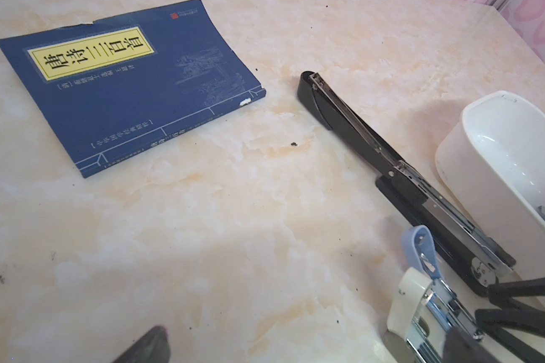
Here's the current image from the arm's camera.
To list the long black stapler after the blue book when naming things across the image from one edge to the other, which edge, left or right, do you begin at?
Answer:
Left
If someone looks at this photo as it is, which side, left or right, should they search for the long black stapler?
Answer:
Right
